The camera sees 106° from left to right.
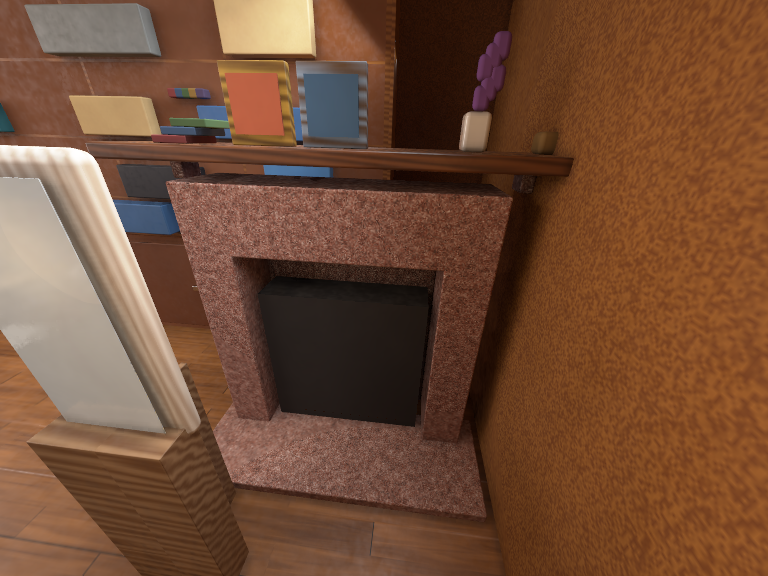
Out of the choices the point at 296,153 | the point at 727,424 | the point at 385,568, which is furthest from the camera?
the point at 385,568

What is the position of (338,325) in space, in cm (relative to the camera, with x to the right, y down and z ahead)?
(-24.1, 19.9, 152.1)

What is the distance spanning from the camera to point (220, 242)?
4.205 feet

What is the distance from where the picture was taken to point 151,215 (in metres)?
2.102

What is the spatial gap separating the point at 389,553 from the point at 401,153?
171.2 cm

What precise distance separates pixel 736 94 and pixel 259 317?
1.772 meters

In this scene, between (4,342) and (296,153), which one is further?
(4,342)

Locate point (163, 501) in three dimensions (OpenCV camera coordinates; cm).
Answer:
(-67.6, 65.4, 87.9)

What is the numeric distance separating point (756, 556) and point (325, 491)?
1511mm

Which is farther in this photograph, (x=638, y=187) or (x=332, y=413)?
(x=332, y=413)

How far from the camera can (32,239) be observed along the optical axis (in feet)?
1.884

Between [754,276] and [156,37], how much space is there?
270.7cm

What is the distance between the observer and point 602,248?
780 mm

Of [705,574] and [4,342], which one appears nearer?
[705,574]

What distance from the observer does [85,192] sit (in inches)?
21.47

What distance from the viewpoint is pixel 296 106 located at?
1778 millimetres

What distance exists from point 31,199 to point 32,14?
2.237 meters

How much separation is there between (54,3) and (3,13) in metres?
0.366

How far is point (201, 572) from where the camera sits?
112.1cm

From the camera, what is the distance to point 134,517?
0.955 meters

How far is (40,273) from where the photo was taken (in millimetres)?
612

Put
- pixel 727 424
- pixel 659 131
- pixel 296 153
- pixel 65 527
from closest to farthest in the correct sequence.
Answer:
pixel 727 424, pixel 659 131, pixel 296 153, pixel 65 527

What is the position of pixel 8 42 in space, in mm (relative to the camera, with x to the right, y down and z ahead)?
(-2340, -1530, 1787)
